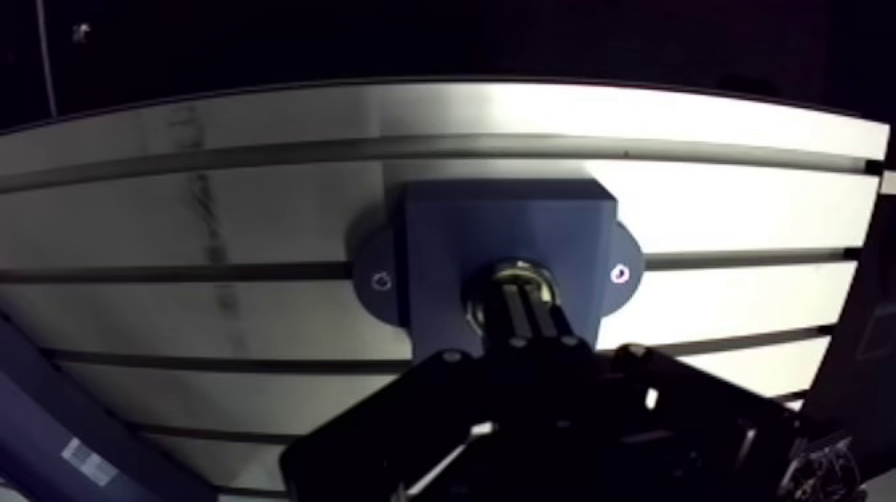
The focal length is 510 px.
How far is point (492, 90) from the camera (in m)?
0.177
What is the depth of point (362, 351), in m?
0.224
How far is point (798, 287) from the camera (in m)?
0.218
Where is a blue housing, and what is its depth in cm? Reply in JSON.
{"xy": [440, 247], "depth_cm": 17.7}
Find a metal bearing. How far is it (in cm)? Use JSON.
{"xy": [514, 271], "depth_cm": 17.6}
